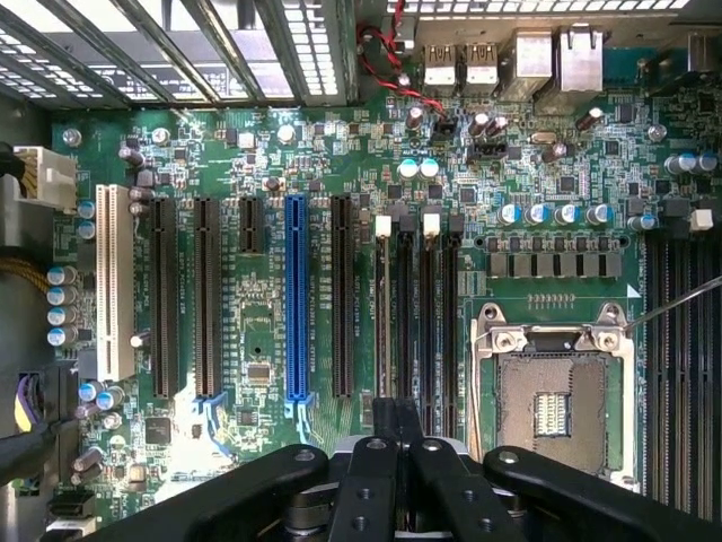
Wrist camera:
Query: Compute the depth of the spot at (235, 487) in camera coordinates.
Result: 89 millimetres
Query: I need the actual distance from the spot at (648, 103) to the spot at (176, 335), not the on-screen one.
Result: 243 millimetres
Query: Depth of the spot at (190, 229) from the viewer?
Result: 206 millimetres
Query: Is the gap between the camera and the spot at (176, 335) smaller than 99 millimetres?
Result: No
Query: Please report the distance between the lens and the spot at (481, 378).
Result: 204 millimetres
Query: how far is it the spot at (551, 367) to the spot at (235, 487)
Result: 160 millimetres
